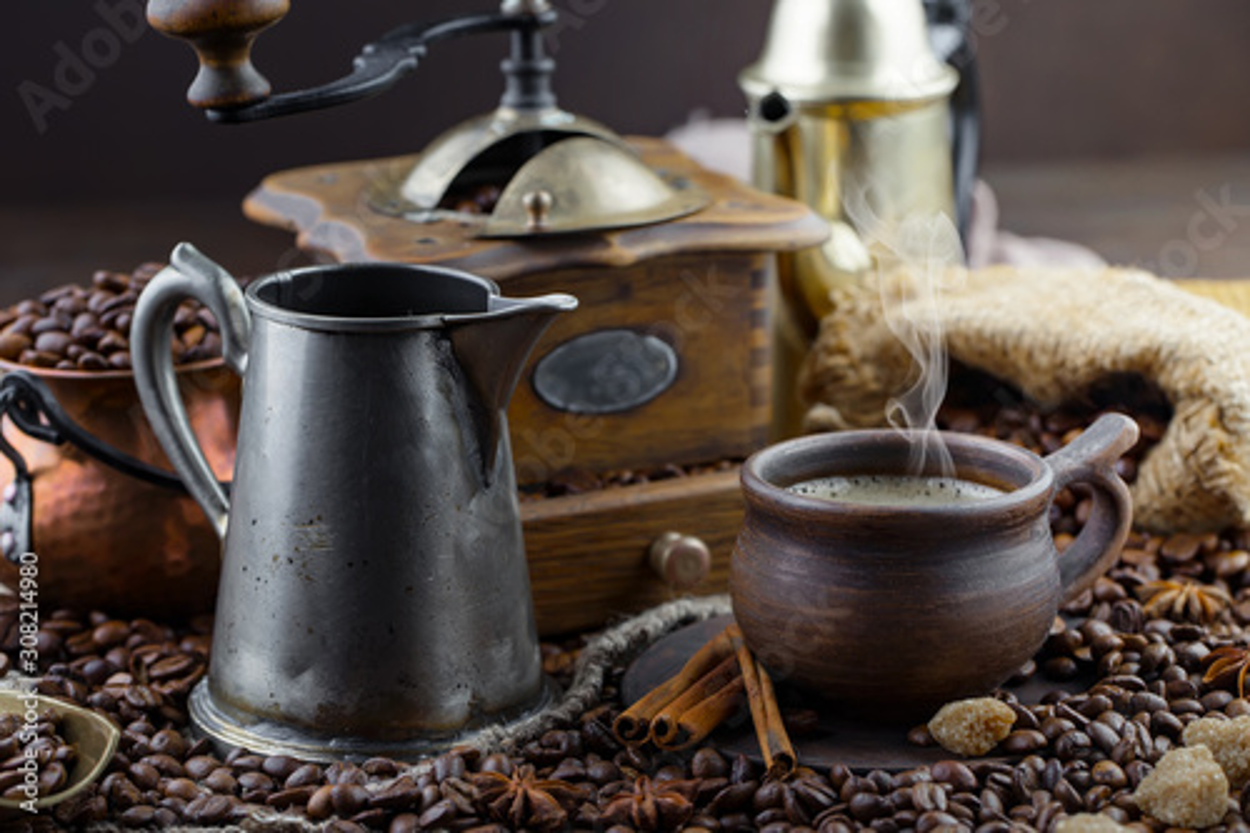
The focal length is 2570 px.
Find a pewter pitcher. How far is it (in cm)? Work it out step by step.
Location: (358, 506)
Endpoints: (333, 266), (393, 756)
Size in pixels = √((393 - 333)² + (756 - 266)²) = 494 px
Actual size ≈ 14.1 cm
Depth = focal length × actual size / size in pixels = 2570 × 14.1 / 494 = 73.4 cm
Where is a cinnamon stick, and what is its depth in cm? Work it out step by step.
Location: (763, 711)
Endpoints: (736, 626), (786, 776)
Size in pixels = √((786 - 736)² + (776 - 626)²) = 158 px
Actual size ≈ 4.4 cm
Depth = focal length × actual size / size in pixels = 2570 × 4.4 / 158 = 71.6 cm
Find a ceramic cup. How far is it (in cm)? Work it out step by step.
Location: (916, 566)
Endpoints: (736, 611), (1131, 511)
Size in pixels = √((1131 - 736)² + (611 - 511)²) = 407 px
Actual size ≈ 11.4 cm
Depth = focal length × actual size / size in pixels = 2570 × 11.4 / 407 = 72.0 cm
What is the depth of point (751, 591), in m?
0.730
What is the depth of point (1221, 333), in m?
0.887
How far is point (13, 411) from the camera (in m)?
0.816
